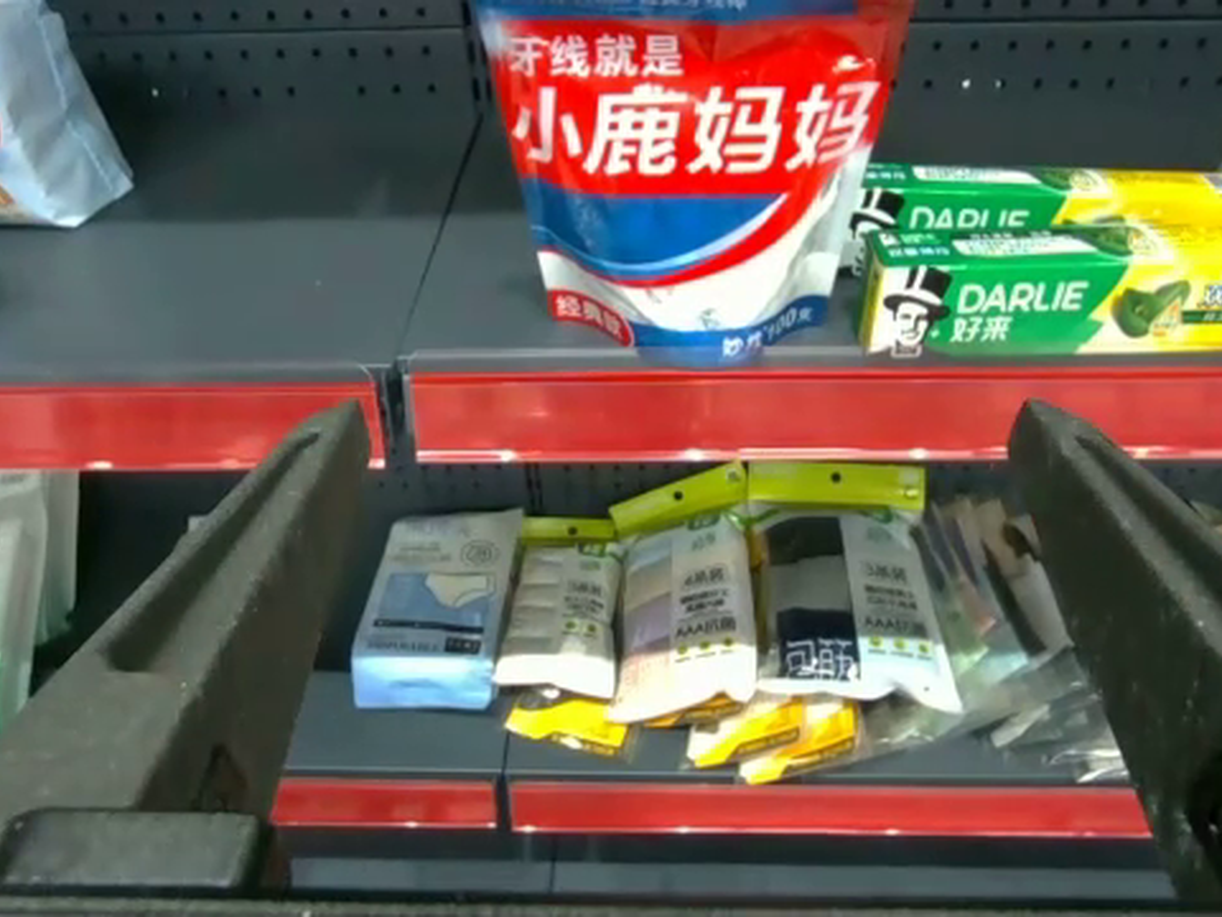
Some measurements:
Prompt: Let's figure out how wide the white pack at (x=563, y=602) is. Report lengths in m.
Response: Looks like 0.090 m.

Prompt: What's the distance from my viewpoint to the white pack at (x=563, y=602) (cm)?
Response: Maybe 74.1 cm.

